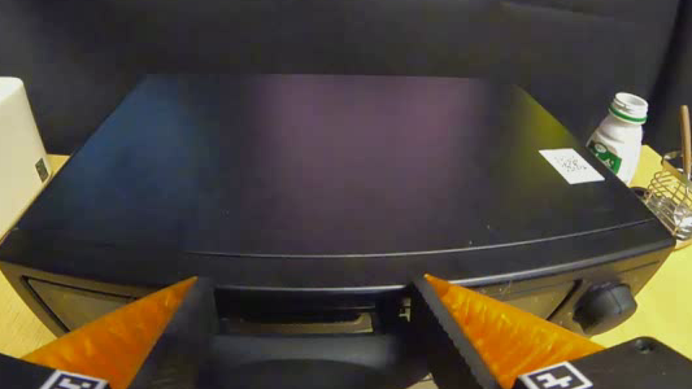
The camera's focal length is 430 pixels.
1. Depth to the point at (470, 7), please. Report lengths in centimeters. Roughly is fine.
Approximately 56 cm
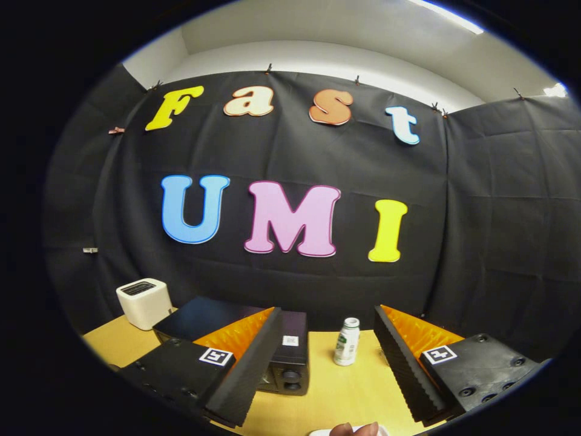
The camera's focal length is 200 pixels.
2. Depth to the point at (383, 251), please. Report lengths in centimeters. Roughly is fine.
Approximately 76 cm
